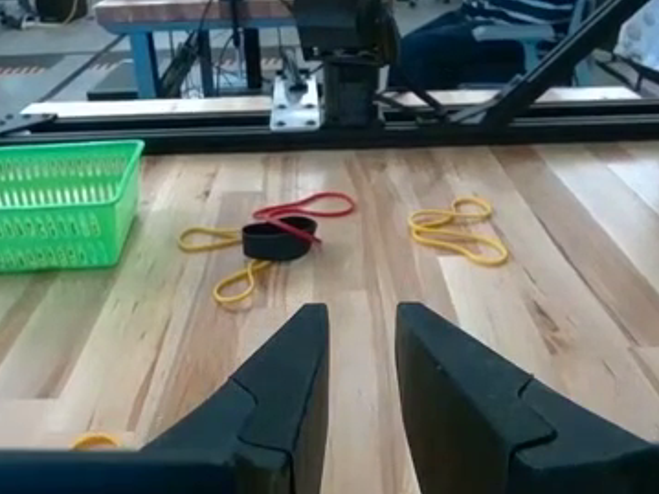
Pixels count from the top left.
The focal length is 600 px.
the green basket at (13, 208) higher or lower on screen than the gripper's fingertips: higher
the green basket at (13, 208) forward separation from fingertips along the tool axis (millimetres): 265
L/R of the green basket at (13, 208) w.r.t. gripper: left
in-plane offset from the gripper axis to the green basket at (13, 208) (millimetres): left 204, down 62
